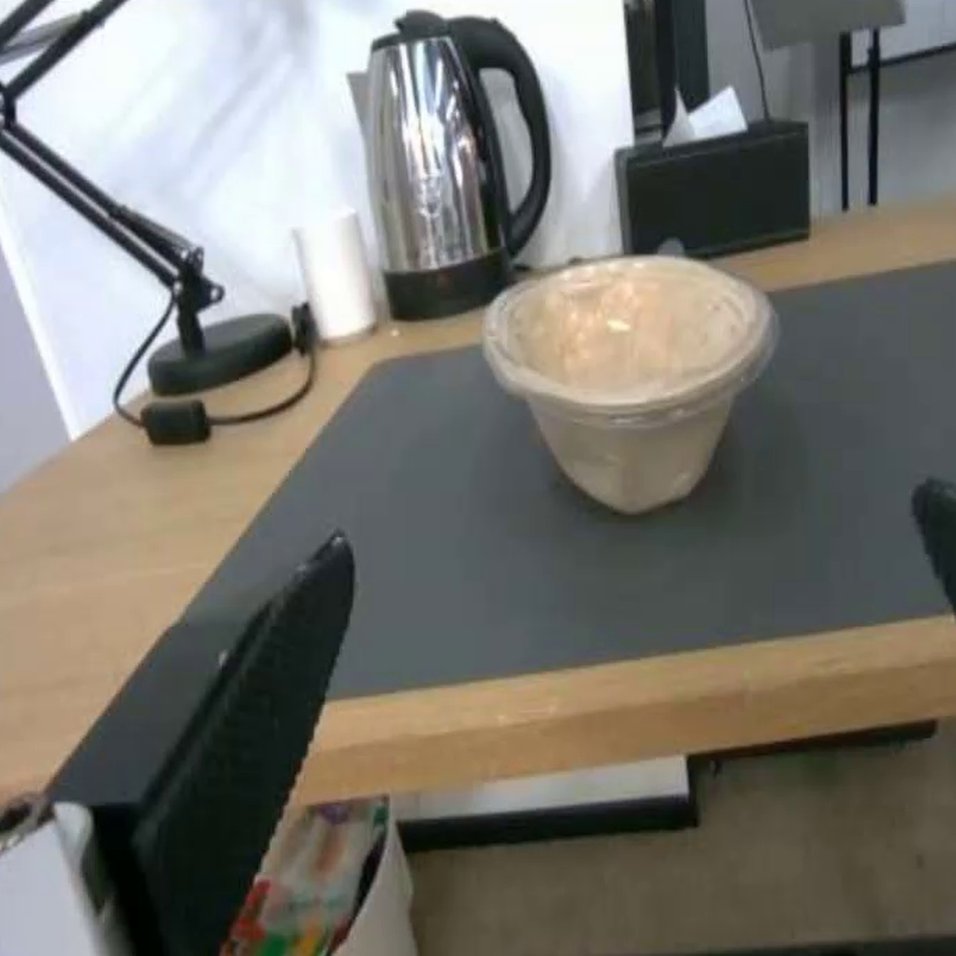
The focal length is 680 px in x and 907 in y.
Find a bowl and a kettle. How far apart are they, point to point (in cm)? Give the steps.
Bowl: at (631, 352), depth ≈ 41.8 cm
Kettle: at (450, 230), depth ≈ 71.5 cm
Gap in the image plane ≈ 21.7 cm
Depth gap = 71.5 − 41.8 = 29.7 cm
Total distance = √(gap in the image plane² + depth gap²) = √(21.7² + 29.7²) = 36.8 cm
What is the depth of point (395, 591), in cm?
31.4
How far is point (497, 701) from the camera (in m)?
0.244
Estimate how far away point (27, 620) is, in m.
0.351
